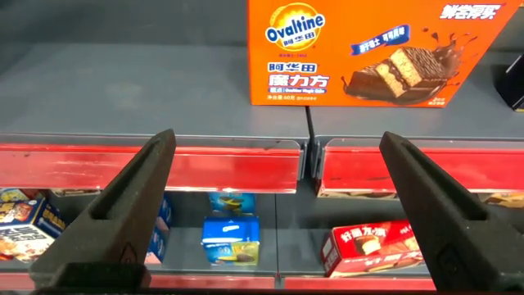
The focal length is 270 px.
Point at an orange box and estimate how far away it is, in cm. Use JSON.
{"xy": [372, 53], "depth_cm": 19.9}
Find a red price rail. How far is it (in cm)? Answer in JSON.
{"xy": [468, 134], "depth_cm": 21.8}
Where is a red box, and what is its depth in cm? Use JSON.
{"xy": [368, 248], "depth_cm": 47.1}
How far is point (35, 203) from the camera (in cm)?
46.1
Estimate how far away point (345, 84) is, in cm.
22.2
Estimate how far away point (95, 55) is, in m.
0.292
